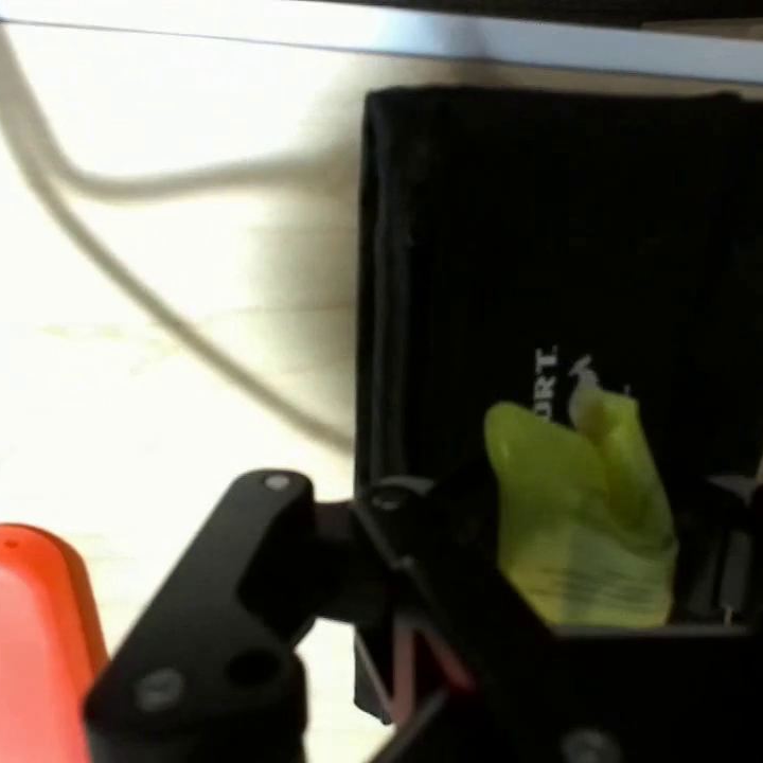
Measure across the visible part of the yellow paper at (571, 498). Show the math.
Physical size ≈ 3.0 cm
Opposite edges: (500, 506), (664, 488)
Size in the image = √((664 − 500)² + (506 − 488)²) = 165 px
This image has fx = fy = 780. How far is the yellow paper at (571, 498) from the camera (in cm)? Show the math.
Depth = focal length × physical size ÷ size in the image = 780 × 3.0 ÷ 165 = 14.2 cm
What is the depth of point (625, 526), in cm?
14.0
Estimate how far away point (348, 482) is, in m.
0.213
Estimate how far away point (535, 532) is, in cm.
13.9
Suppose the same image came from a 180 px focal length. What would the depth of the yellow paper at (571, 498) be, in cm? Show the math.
Depth = focal length × physical size ÷ size in the image = 180 × 3.0 ÷ 165 = 3.3 cm
